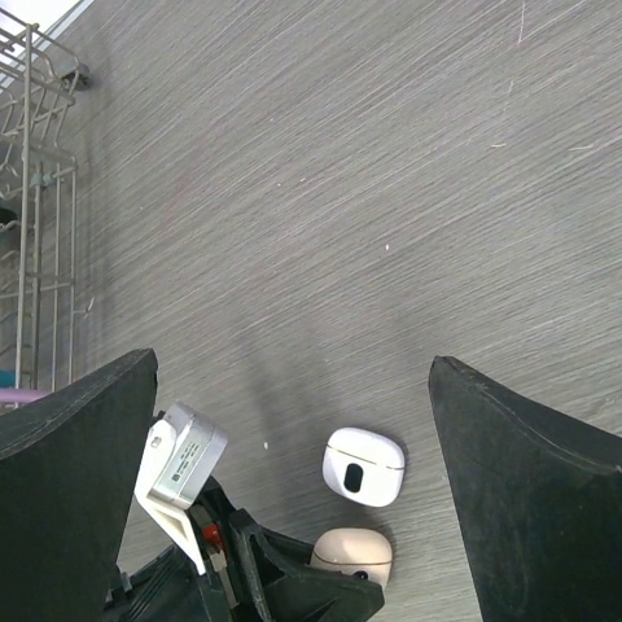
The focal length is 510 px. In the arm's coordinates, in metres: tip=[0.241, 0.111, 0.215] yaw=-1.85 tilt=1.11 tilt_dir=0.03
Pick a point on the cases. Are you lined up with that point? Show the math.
Cases: at (367, 464)
Spot straight below the gripper: (462, 381)
Offset right in the picture ≈ -0.055 m
Offset up in the picture ≈ -0.052 m
Picture right, in the arm's axes = (cos(yaw), sin(yaw)) = (cos(-1.85), sin(-1.85)) = (-0.276, -0.961)
Picture up, in the arm's axes = (-sin(yaw), cos(yaw)) = (0.961, -0.276)
Move = offset right × picture right + offset up × picture up = -0.055 × (-0.276, -0.961) + (-0.052) × (0.961, -0.276) = (-0.035, 0.067) m
Goal = tip + move = (0.241, 0.111) + (-0.035, 0.067) = (0.206, 0.178) m
Length of the move = √((-0.035)² + 0.067²) = 0.076 m
Lined up (within 0.02 m)? 0.076 ≥ 0.02, so no
